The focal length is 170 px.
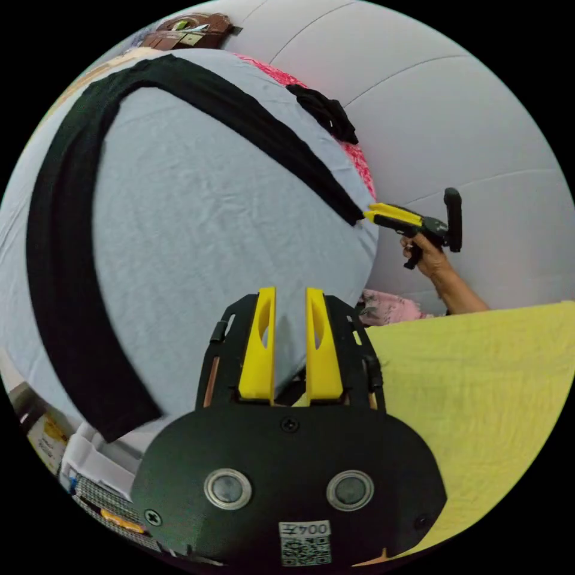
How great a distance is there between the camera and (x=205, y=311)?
23.5cm

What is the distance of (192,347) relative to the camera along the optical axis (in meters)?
0.219

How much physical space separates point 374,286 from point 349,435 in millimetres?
1370

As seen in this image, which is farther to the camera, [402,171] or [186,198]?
[402,171]

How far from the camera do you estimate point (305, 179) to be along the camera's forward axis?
376mm

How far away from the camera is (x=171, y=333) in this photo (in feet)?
0.669

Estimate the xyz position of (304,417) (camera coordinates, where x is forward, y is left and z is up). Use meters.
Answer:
(0.048, -0.005, -0.042)

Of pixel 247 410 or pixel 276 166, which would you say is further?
pixel 276 166

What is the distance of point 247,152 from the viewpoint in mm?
293

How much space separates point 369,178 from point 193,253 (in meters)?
0.799

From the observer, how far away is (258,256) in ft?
0.962

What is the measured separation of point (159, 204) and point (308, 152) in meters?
0.402

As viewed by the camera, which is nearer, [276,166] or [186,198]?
[186,198]

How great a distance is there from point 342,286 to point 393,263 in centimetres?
84.9

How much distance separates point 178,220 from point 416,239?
1.408 ft

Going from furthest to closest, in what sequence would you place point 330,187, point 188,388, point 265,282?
point 330,187 → point 265,282 → point 188,388

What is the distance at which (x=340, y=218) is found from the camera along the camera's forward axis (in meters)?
0.442

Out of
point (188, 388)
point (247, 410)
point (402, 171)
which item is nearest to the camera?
point (247, 410)

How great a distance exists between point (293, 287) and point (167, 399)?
0.294m

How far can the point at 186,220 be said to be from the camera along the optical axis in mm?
226

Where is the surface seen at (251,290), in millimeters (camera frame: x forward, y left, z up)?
(281, 65, 3)

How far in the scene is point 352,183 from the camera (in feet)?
1.689

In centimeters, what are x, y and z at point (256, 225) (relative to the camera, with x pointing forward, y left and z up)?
(29.6, 6.3, 12.4)
